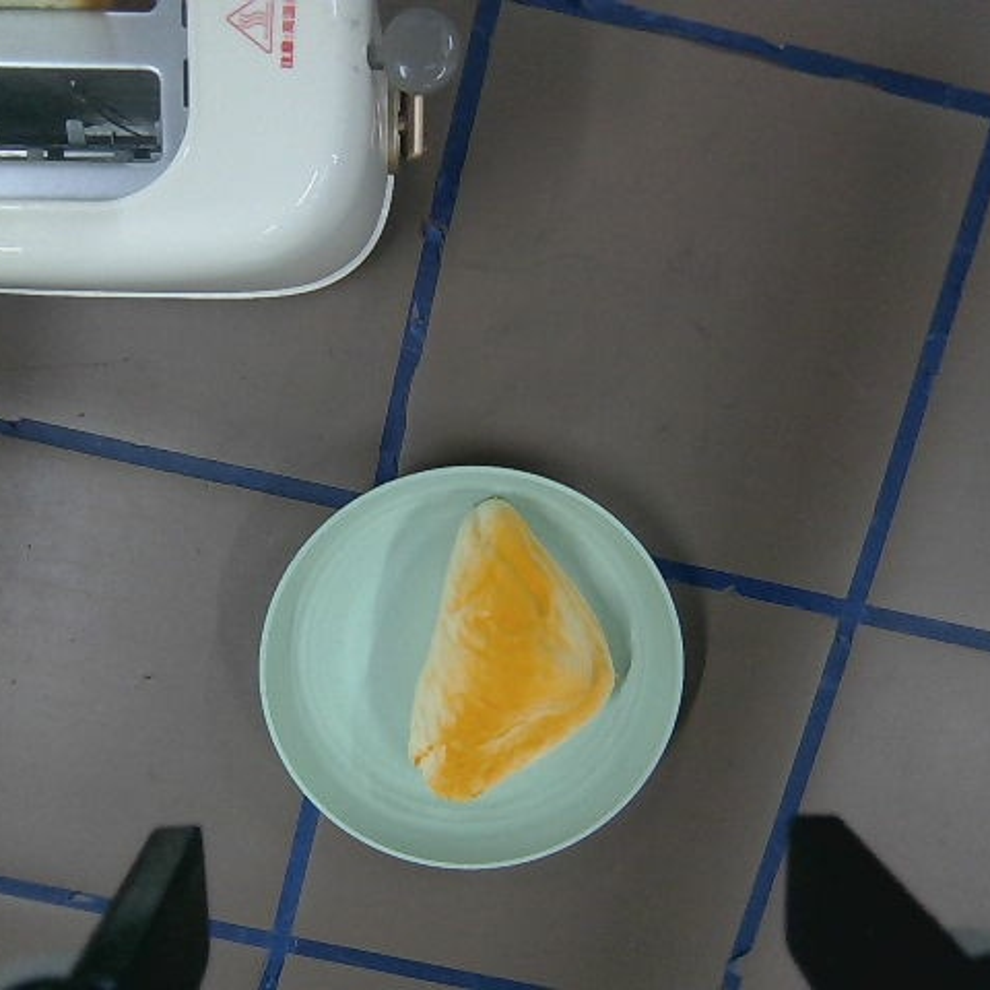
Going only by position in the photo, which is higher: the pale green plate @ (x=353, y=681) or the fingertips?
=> the pale green plate @ (x=353, y=681)
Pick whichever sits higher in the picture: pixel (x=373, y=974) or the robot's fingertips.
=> the robot's fingertips
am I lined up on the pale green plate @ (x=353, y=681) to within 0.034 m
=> no
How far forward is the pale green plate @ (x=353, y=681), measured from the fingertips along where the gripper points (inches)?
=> 12 in
